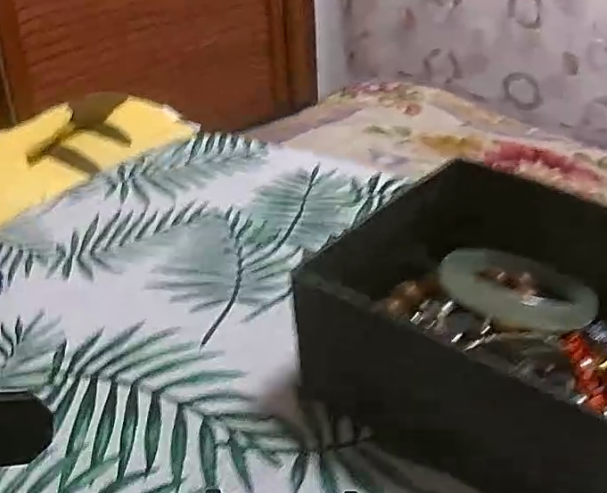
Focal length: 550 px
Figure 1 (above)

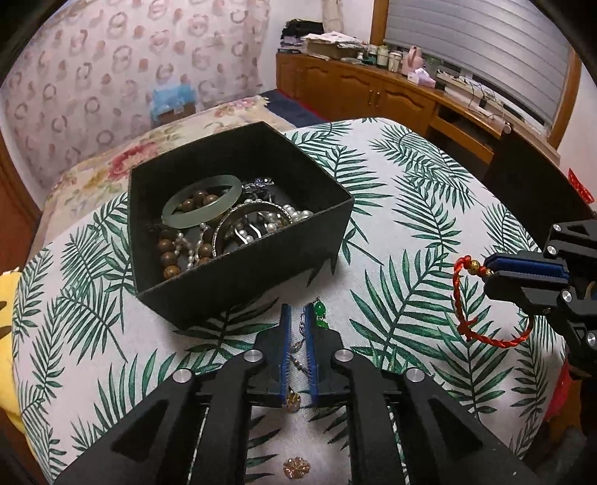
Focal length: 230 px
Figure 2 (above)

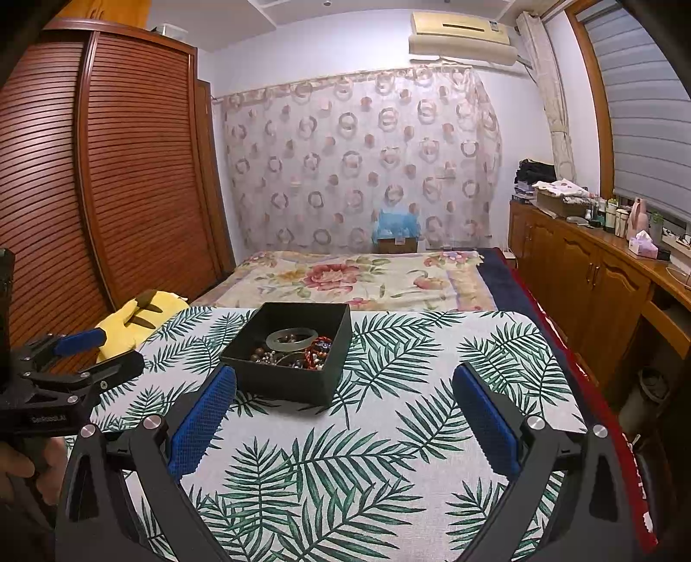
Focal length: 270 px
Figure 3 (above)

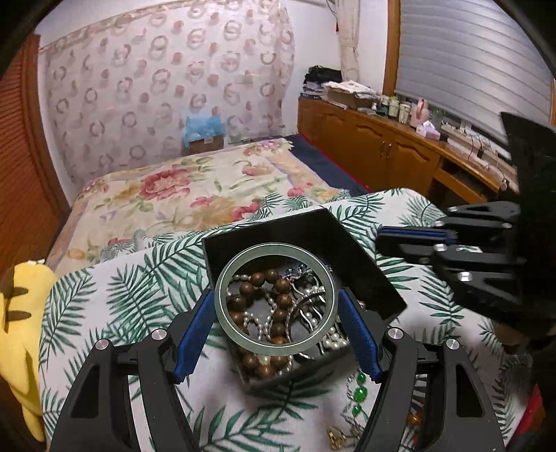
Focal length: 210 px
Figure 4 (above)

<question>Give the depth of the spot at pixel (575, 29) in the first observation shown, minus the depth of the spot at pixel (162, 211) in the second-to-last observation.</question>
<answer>75.1 cm</answer>
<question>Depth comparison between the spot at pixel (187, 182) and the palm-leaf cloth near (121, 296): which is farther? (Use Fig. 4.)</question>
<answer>The spot at pixel (187, 182)</answer>
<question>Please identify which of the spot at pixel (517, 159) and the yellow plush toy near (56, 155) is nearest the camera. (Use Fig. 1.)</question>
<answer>The yellow plush toy near (56, 155)</answer>
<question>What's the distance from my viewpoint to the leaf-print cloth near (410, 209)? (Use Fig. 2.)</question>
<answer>Roughly 20.8 cm</answer>
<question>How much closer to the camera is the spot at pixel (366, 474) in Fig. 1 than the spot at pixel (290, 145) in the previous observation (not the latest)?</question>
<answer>174.1 cm</answer>
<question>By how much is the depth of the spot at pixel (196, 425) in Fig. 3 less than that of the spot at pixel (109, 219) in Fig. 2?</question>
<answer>11.3 cm</answer>
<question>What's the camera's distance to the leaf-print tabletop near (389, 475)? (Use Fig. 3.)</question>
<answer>Roughly 18.8 cm</answer>
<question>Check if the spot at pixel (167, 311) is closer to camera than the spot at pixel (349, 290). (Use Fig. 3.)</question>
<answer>Yes</answer>
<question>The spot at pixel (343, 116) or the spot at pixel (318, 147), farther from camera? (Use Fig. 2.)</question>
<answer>The spot at pixel (343, 116)</answer>
